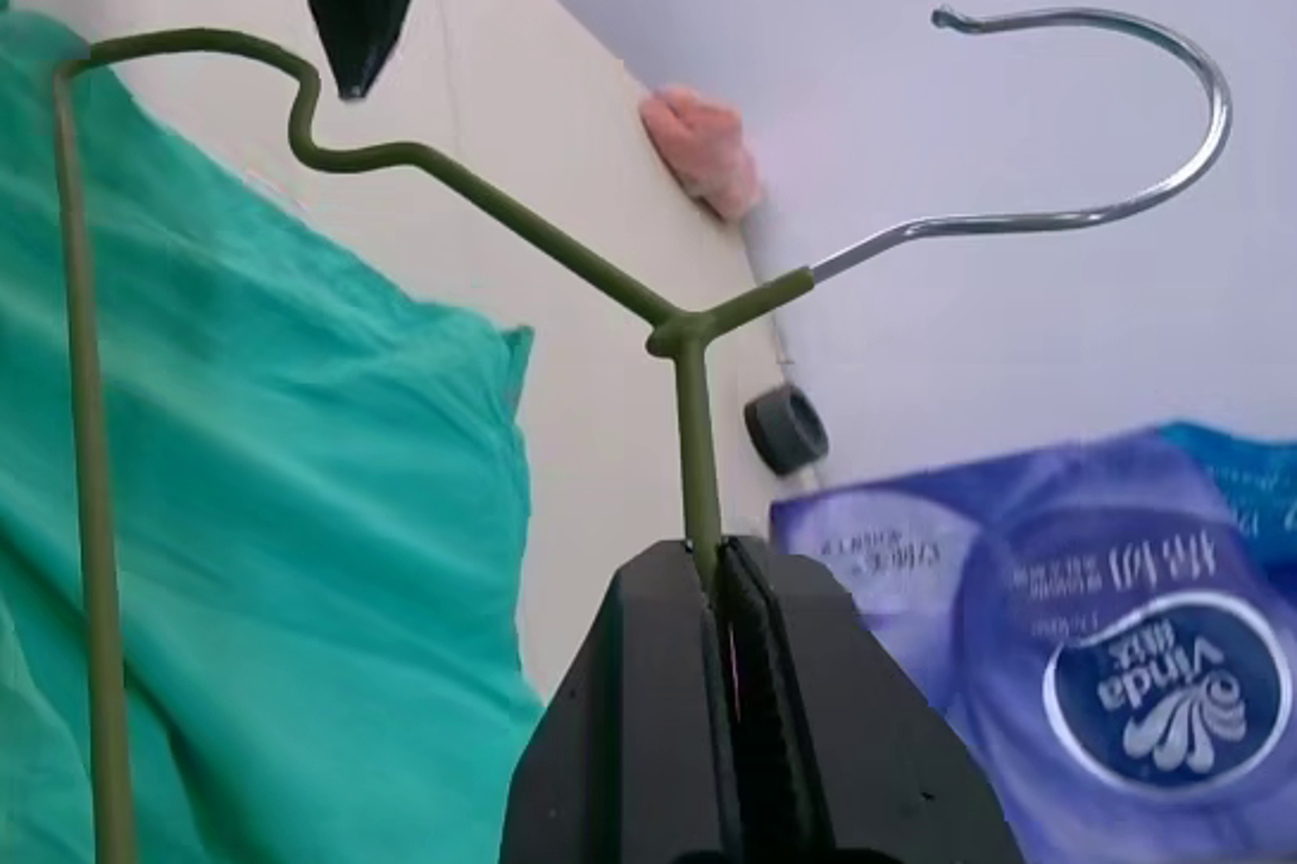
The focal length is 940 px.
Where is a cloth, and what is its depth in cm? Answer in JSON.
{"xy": [696, 132], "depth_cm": 76.7}
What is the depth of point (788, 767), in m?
0.066
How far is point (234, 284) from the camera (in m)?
0.316
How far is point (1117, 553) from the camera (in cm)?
51.0
